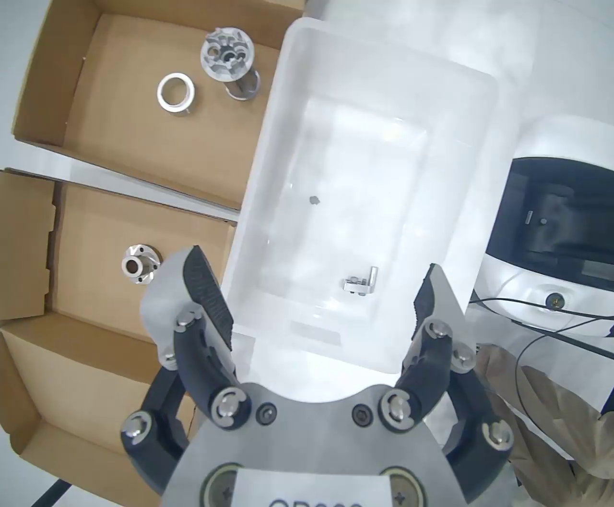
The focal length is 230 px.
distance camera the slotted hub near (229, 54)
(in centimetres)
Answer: About 23.7 cm from the camera.
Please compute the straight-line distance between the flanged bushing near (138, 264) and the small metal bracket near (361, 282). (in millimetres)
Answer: Looks like 312 mm.
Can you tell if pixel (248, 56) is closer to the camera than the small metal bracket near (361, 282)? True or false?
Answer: True.
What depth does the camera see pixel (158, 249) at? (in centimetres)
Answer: It's about 32.1 cm away.
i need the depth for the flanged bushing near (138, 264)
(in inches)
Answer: Depth: 12.3 in.
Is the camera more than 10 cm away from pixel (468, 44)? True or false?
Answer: True.
